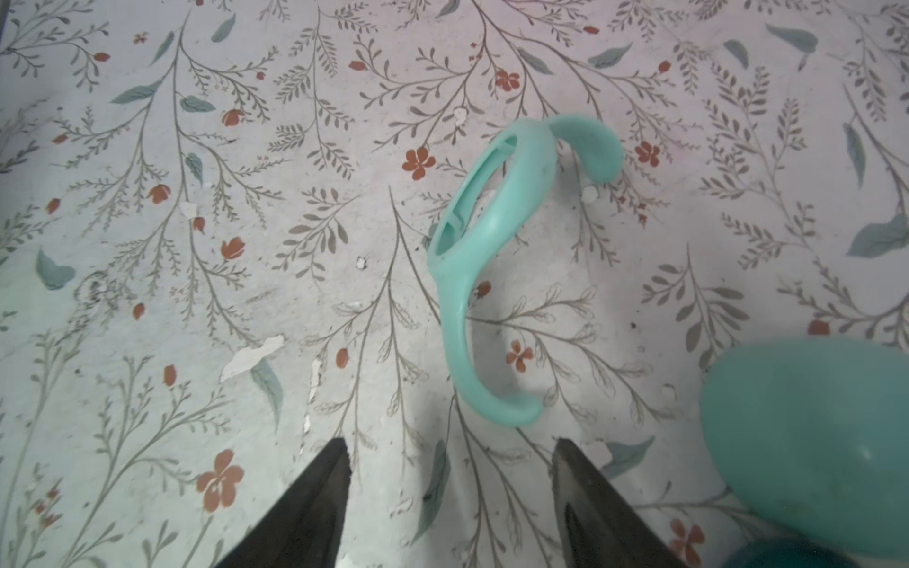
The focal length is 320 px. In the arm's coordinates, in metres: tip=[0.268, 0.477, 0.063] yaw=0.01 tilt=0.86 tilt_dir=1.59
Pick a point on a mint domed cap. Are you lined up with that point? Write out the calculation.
Mint domed cap: at (806, 443)
Spot straight below the gripper: (453, 448)
Offset right in the picture ≈ 0.110 m
Offset up in the picture ≈ 0.005 m
Picture right, in the arm's axes = (cos(yaw), sin(yaw)) = (cos(0.01), sin(0.01)) = (1.000, 0.010)
Picture up, in the arm's axes = (-sin(yaw), cos(yaw)) = (-0.010, 1.000)
Move = offset right * picture right + offset up * picture up = 0.110 * (1.000, 0.010) + 0.005 * (-0.010, 1.000) = (0.110, 0.006) m
Goal = tip + move = (0.268, 0.477) + (0.110, 0.006) = (0.378, 0.483) m
Length of the move = sqrt(0.110^2 + 0.006^2) = 0.110 m
Lined up (within 0.02 m)? 0.110 >= 0.02, so no
